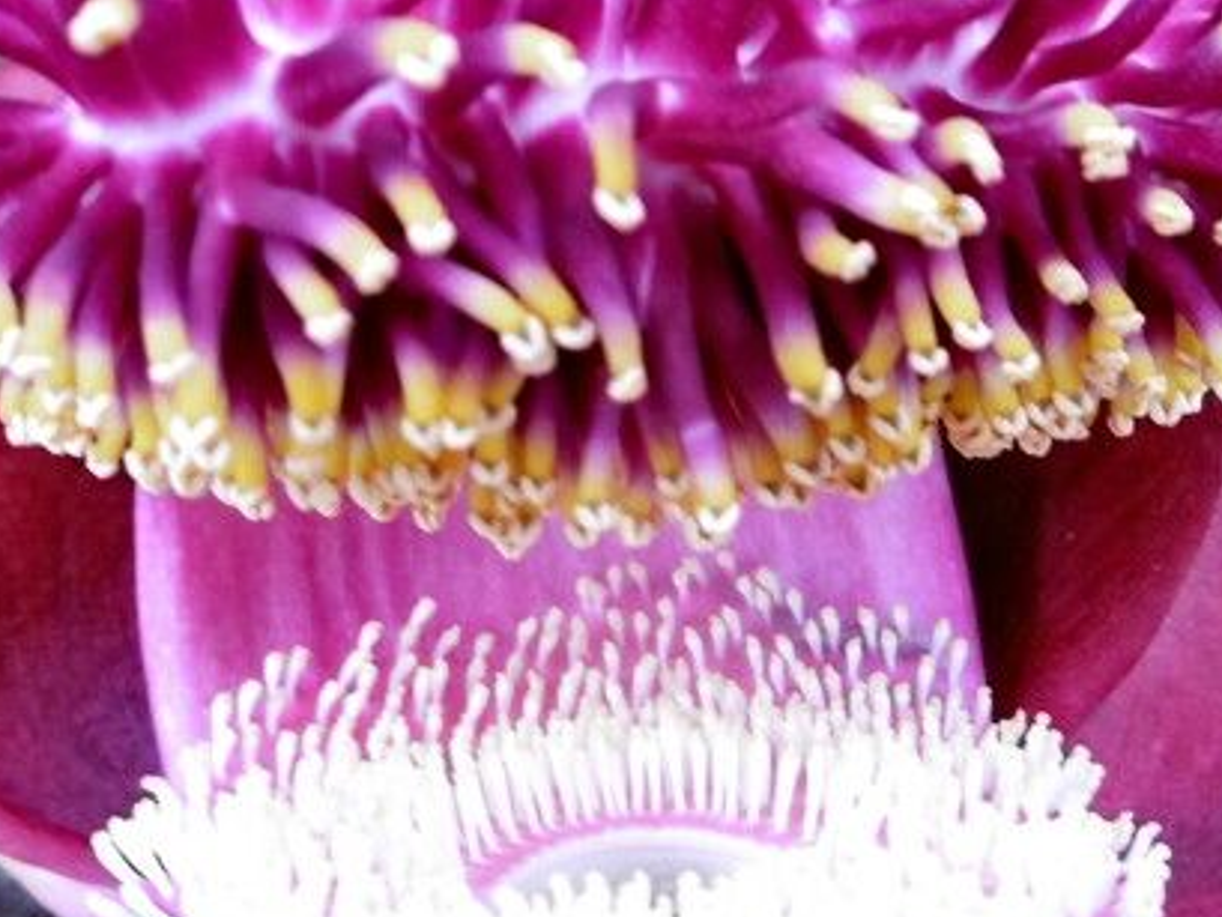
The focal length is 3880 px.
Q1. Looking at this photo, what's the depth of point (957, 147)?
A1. 106 millimetres

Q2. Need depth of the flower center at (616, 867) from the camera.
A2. 120 millimetres

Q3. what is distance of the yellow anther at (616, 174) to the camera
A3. 103 millimetres

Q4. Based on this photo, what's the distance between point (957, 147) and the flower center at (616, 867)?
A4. 28 millimetres

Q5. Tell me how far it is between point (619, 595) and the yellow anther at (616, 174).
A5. 21 millimetres

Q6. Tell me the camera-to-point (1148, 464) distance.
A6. 119 millimetres

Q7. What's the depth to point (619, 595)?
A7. 121 millimetres

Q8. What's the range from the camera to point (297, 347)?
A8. 106 millimetres

